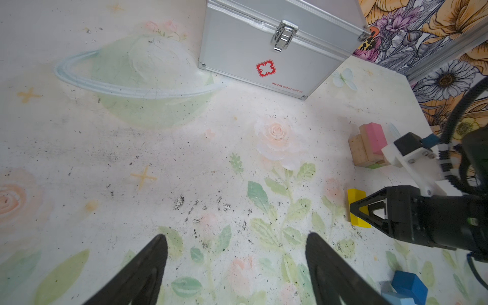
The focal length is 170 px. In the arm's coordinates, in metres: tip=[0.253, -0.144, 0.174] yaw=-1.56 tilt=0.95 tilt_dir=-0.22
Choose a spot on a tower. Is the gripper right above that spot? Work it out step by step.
Tower: pixel (366, 148)
Where the gripper would land: (199, 240)
Gap right in the picture ≈ 0.326 m
Gap up in the picture ≈ 0.158 m
Picture right, in the arm's axes = (cos(yaw), sin(yaw)) = (cos(-1.56), sin(-1.56)) = (0.011, -1.000)
Picture up, in the arm's axes = (-sin(yaw), cos(yaw)) = (1.000, 0.011)
Move = gap right × picture right + gap up × picture up = 0.326 × (0.011, -1.000) + 0.158 × (1.000, 0.011) = (0.162, -0.324) m
Goal = tip + move = (0.253, -0.144) + (0.162, -0.324) = (0.415, -0.468) m
Length of the move = √(0.162² + (-0.324)²) = 0.362 m
Lined up (within 0.02 m)? 0.362 ≥ 0.02, so no
